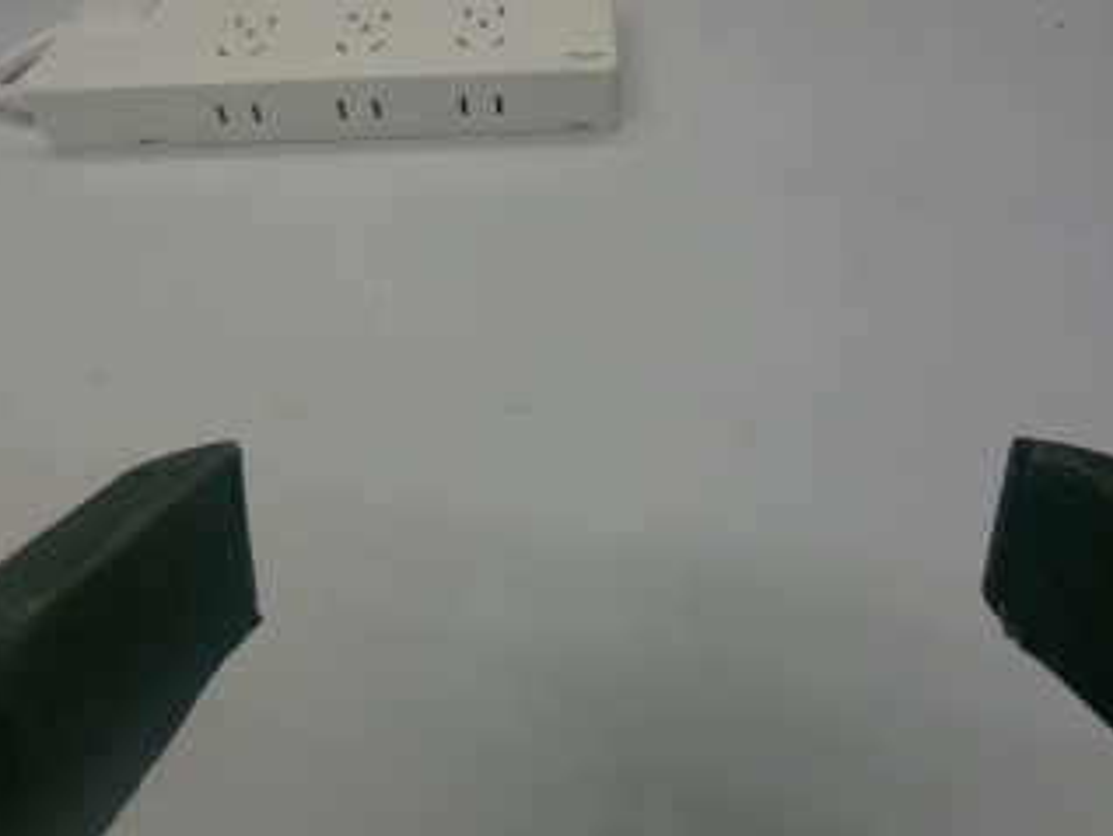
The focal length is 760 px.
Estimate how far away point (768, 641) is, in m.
0.159
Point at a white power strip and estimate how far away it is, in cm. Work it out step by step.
Pixel: (162, 71)
Opposite edges: (22, 75), (614, 75)
Size in pixels = 614 − 22 = 592 px
Physical size ≈ 21.3 cm
Distance = focal length × physical size / size in pixels = 760 × 21.3 / 592 = 27.3 cm
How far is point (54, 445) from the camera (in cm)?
19.7
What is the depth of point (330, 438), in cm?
19.6
